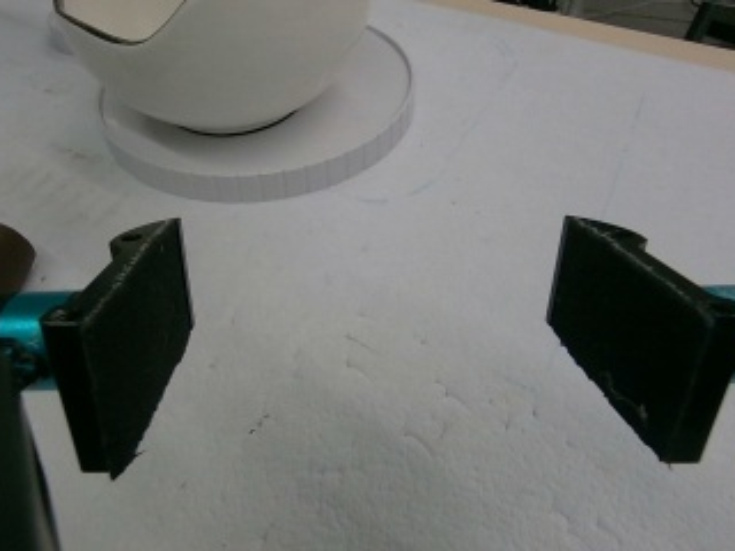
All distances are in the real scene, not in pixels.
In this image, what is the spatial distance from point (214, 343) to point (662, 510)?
0.474ft

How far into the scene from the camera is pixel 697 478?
15.0 centimetres

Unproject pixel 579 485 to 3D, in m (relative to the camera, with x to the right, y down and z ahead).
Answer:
(0.060, 0.060, 0.147)

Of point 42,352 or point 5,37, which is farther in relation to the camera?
point 5,37

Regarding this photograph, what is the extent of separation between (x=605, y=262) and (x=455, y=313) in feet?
0.302

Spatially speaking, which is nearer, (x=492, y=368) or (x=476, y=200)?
(x=492, y=368)

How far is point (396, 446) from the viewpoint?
5.99 inches

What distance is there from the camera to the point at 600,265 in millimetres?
96

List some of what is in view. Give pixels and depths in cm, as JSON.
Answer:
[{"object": "bowl", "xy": [212, 44], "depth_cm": 16.7}]

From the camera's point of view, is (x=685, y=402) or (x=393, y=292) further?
(x=393, y=292)

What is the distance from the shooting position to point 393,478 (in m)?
0.146

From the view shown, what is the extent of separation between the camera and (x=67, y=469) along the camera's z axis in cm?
14.3

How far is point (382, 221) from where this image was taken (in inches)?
8.42

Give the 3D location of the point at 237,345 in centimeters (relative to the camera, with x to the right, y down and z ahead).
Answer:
(-4.6, 2.5, 17.3)

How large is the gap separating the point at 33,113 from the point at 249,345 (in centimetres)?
20.4

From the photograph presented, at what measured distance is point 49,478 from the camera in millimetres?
141

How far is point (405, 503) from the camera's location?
0.466 feet

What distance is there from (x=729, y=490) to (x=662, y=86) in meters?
0.225
